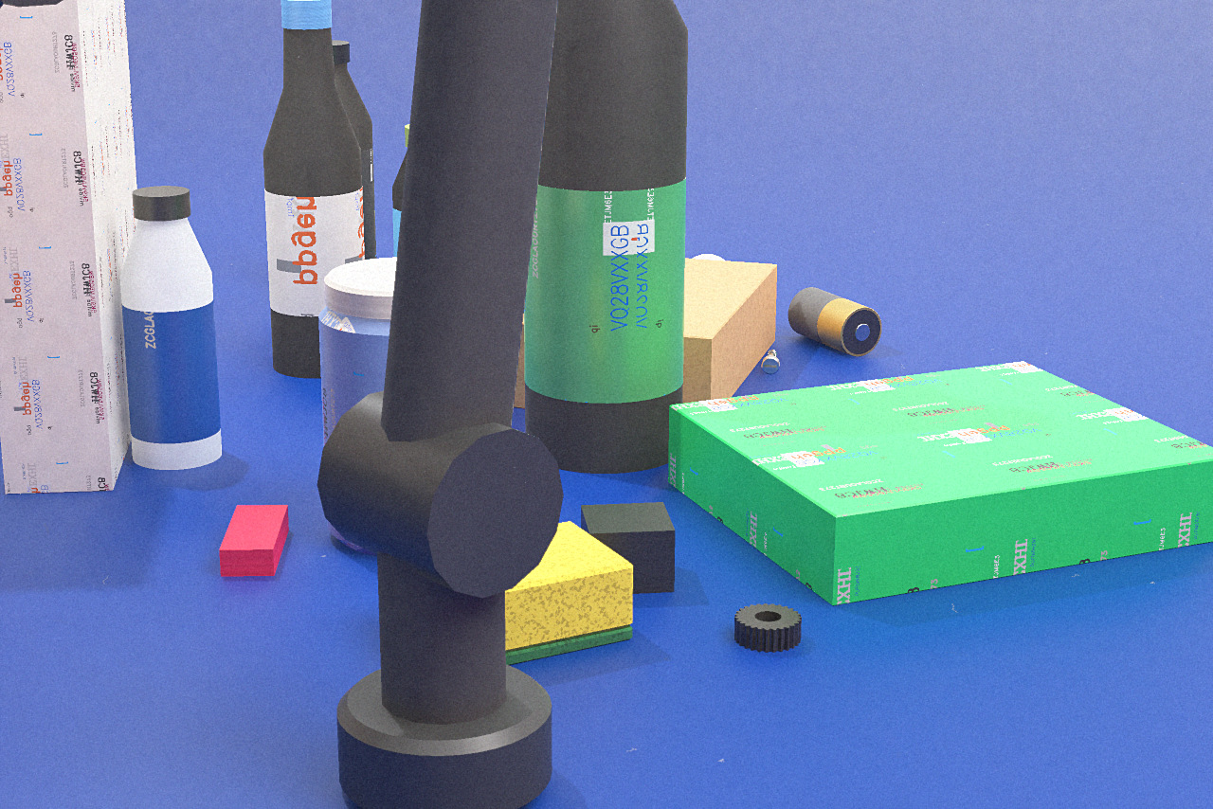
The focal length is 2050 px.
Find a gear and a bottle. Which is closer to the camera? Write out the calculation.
Gear: at (768, 627), depth ≈ 88.5 cm
Bottle: at (308, 188), depth ≈ 124.3 cm
Depths: 88.5 < 124.3
Answer: gear
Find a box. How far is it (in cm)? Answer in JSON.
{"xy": [939, 478], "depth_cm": 96.9}
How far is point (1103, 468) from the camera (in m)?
0.984
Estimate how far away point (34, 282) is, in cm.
104.2
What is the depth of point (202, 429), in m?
1.114
